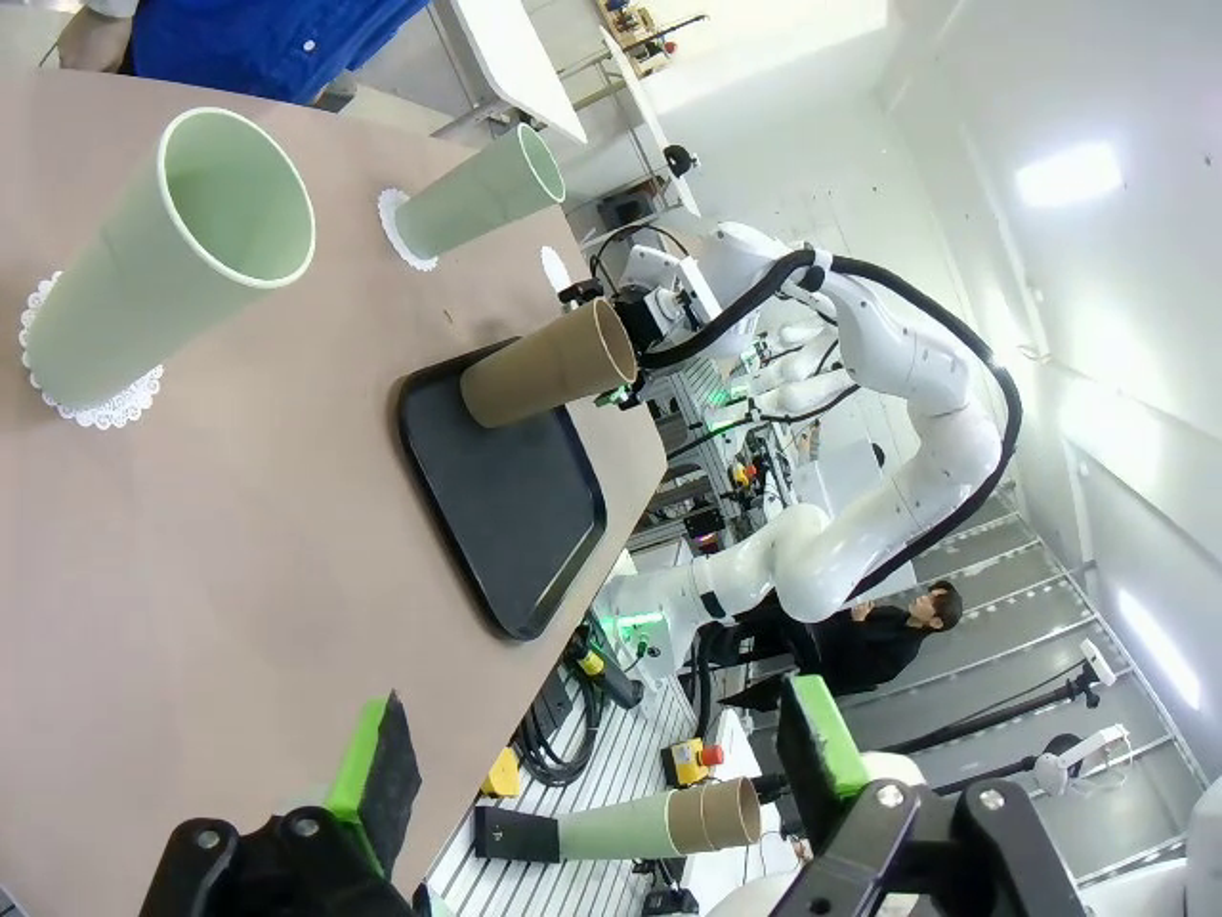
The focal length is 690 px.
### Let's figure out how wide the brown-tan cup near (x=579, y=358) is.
It measures about 7.1 centimeters.

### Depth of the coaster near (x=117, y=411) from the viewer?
Depth: 30.6 centimeters.

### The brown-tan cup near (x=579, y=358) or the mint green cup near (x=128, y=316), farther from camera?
The brown-tan cup is deeper.

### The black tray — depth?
I'd estimate 69.2 centimeters.

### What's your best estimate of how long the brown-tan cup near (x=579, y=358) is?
About 16.8 centimeters, I think.

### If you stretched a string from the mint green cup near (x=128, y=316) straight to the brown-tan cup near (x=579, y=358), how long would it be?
It's about 41.2 centimeters.

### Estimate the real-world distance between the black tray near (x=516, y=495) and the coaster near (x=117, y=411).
Estimated: 42.6 centimeters.

